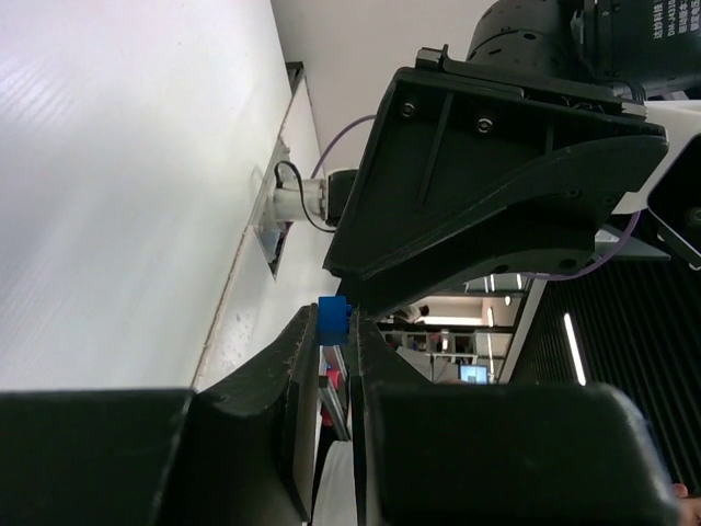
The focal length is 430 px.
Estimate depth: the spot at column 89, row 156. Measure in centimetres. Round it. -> 30 centimetres
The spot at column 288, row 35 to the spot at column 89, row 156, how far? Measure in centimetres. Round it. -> 59 centimetres
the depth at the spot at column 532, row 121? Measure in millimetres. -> 155 millimetres
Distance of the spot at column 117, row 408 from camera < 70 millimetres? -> yes
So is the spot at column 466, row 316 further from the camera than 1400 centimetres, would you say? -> no
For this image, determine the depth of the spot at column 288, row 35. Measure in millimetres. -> 775 millimetres
